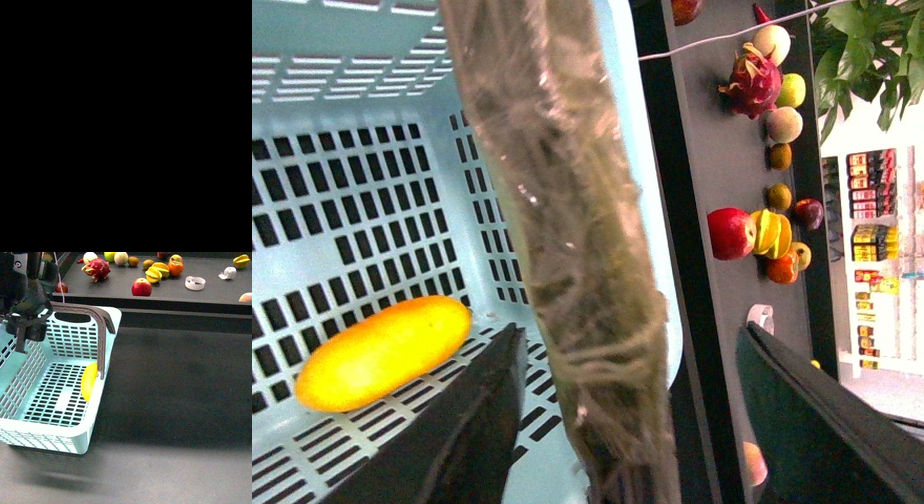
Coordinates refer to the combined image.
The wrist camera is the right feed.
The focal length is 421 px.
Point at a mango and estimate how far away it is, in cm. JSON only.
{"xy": [383, 352], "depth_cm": 28.8}
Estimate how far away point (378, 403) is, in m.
0.298
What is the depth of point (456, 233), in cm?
37.5
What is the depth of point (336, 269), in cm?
31.1
